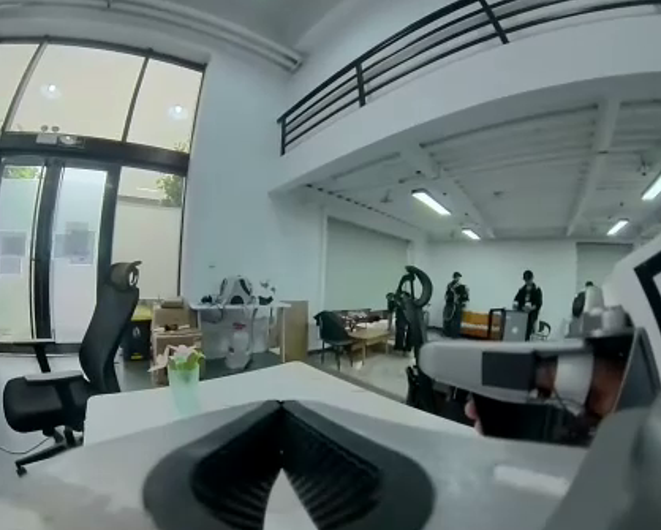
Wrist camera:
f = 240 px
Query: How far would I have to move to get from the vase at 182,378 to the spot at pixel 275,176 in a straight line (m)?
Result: 3.04 m
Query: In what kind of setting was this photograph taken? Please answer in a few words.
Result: An indoor workspace with a mezzanine
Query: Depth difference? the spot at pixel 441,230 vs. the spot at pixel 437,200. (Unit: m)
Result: 1.91 m
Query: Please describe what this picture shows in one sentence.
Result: A wide-angle view shows a black gripper above a pale tabletop holding a small vase of flowers, with an office chair to the left and people standing in the background of a bright, white-walled workspace.
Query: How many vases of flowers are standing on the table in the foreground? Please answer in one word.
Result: One
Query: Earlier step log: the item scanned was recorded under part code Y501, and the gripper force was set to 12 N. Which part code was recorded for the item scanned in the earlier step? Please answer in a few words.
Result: Part code Y501
